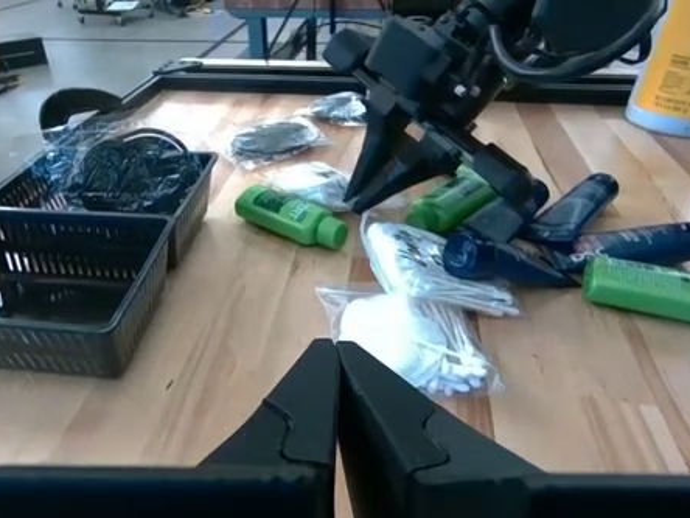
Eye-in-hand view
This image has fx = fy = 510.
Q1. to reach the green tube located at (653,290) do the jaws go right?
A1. yes

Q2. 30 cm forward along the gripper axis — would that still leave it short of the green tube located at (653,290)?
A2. no

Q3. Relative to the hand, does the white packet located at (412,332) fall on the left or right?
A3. right

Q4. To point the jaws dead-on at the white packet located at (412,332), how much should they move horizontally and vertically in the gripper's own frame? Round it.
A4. 6 cm to the right and 7 cm down

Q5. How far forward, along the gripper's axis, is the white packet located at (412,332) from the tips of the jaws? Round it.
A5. 17 cm

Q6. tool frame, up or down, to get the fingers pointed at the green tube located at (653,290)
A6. down

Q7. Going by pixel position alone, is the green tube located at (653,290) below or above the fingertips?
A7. above

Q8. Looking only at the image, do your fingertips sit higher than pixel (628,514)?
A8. yes

